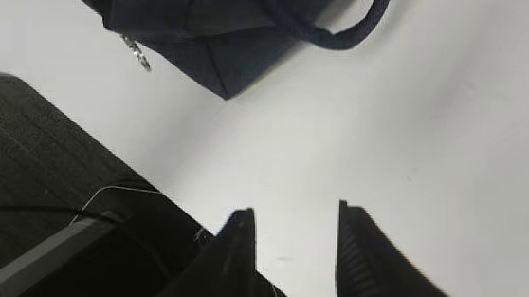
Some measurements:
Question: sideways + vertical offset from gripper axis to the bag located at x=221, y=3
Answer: The gripper should go 37 mm left and 37 mm up.

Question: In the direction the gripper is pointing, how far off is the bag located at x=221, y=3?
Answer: Looks like 164 mm.

